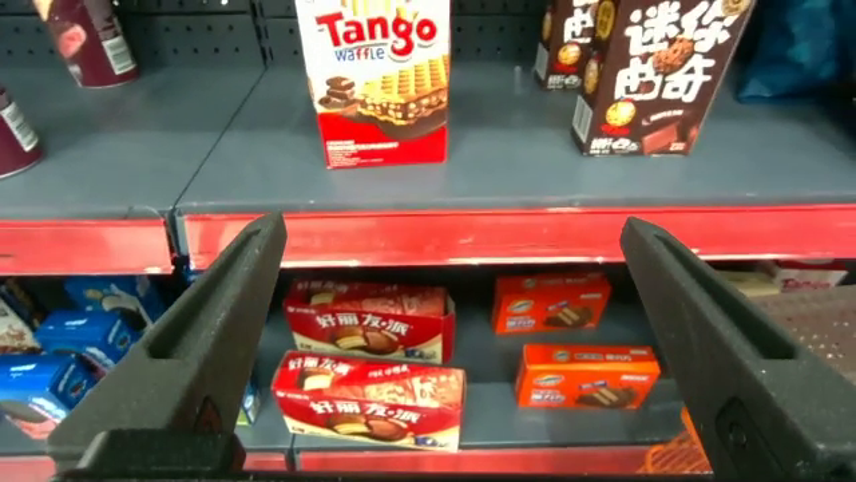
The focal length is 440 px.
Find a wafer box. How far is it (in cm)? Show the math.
Pixel: (375, 81)
Edges: (309, 84), (448, 84)
Size in pixels = 448 - 309 = 139 px
True size ~ 10.4 cm
Distance = focal length * true size / size in pixels = 440 * 10.4 / 139 = 32.9 cm
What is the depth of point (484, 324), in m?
0.741
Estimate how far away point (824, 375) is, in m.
0.073
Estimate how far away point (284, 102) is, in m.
0.457
